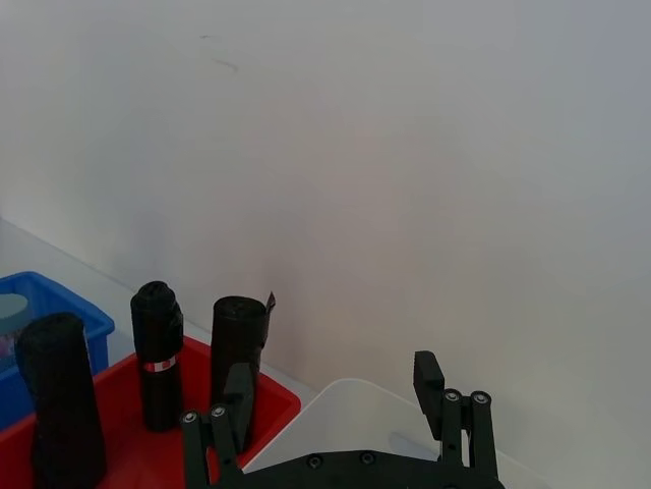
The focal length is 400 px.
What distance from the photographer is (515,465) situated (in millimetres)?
305

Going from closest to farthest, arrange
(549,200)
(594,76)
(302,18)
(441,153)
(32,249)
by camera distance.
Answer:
(594,76)
(549,200)
(441,153)
(302,18)
(32,249)

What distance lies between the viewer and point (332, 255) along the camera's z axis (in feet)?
1.40

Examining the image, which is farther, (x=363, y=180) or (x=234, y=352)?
(x=363, y=180)

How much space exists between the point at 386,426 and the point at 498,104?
285 millimetres

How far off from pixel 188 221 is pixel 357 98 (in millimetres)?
282

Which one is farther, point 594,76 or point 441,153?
point 441,153

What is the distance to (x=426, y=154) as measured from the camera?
0.35m

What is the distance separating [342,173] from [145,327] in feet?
0.75

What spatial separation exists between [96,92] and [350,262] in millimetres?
419

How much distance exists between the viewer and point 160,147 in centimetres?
50.6

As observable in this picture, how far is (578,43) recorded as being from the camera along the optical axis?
27.1 centimetres

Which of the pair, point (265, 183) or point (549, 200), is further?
point (265, 183)

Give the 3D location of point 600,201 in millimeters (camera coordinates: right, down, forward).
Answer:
(204, -32, 292)

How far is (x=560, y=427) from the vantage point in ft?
1.18

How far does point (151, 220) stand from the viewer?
1.842 feet

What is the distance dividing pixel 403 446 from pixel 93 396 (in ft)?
0.87

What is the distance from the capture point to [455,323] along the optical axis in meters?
0.38

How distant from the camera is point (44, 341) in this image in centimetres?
27.9

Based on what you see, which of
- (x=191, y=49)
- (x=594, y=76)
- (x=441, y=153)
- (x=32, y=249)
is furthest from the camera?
(x=32, y=249)

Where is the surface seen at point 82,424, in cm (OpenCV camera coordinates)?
(-19.2, 14.3, 31.7)

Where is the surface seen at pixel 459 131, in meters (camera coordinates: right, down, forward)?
(0.111, -0.092, 0.327)

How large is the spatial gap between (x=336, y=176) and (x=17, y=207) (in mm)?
677
